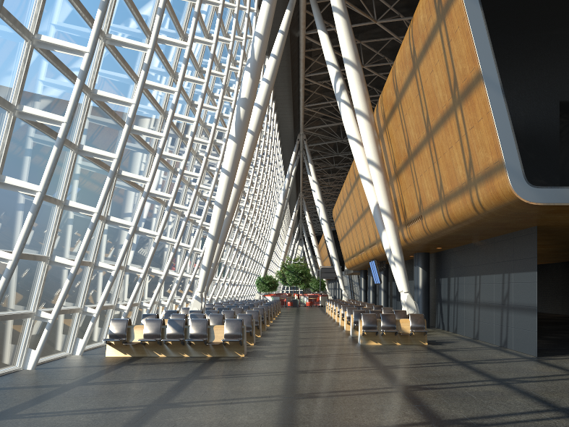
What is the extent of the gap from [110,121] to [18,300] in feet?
15.3

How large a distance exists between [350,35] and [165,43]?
7771mm

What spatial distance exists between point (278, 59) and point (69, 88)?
15.4m

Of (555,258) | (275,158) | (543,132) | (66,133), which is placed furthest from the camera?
(275,158)

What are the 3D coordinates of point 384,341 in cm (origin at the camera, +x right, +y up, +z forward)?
(285, -362, 1772)

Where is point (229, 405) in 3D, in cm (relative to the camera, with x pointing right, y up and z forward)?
(-75, -259, 841)

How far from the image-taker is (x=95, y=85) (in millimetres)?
13175

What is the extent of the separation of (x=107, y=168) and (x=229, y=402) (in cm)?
774

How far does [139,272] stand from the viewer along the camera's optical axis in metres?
17.8

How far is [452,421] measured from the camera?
290 inches

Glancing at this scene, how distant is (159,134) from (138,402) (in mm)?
8254

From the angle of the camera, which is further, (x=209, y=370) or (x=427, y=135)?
(x=427, y=135)

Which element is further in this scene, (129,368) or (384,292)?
(384,292)

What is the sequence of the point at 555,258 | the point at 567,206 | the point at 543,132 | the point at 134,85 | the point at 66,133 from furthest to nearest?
the point at 555,258 > the point at 543,132 > the point at 134,85 > the point at 567,206 > the point at 66,133

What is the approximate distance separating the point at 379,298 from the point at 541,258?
10310 millimetres

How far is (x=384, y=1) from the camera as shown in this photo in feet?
117

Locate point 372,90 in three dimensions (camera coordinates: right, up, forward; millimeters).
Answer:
(7112, 9763, 52792)

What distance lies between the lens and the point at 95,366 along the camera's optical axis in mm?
12728

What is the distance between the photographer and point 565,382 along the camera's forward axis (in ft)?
34.4

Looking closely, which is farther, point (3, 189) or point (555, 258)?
point (555, 258)

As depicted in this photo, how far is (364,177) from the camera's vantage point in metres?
24.7

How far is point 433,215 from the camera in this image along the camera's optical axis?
56.7 feet

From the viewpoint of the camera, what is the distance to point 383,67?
156ft
